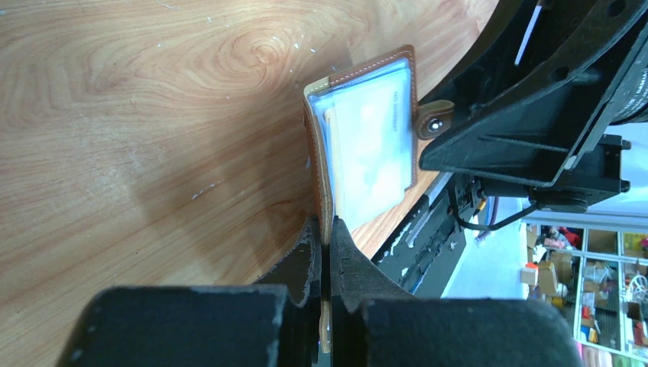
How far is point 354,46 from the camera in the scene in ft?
0.778

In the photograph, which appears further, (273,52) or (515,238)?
(515,238)

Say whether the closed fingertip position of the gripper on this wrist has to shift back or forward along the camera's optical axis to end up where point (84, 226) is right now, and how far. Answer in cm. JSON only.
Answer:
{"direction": "back", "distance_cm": 3.3}

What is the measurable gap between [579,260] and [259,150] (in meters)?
5.371

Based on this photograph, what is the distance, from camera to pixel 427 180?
0.343 m

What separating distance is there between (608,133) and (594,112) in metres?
0.250

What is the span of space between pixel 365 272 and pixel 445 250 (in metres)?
0.319

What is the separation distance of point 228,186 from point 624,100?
0.215 meters

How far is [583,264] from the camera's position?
4.228 meters

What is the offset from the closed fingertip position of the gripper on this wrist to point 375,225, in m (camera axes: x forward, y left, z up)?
(0.119, -0.038, -0.014)

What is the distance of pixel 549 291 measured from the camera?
12.431 feet

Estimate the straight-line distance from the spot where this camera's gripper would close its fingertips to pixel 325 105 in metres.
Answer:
0.058

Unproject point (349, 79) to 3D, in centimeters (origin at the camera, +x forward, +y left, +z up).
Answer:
(16.9, -1.0, 5.5)

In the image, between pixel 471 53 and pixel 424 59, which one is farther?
pixel 424 59

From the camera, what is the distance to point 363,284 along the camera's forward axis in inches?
3.10

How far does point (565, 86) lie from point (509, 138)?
3.6 centimetres

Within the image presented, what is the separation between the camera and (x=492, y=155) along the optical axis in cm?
19.2

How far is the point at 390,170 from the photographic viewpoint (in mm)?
213

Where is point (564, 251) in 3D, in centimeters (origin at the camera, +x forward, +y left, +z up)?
(442.7, -317.2, -88.1)

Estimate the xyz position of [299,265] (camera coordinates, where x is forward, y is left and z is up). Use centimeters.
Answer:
(9.0, 0.8, -2.2)

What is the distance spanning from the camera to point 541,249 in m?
4.290

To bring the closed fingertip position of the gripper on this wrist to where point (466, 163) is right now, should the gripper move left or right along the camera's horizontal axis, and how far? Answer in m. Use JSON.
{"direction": "right", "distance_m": 0.081}

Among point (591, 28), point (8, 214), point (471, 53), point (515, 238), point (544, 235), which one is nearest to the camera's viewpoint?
point (8, 214)

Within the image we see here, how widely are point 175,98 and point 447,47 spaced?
0.333m

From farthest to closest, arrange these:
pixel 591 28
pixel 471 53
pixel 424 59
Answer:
pixel 424 59 → pixel 471 53 → pixel 591 28

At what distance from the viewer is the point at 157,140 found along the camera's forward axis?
13.5 centimetres
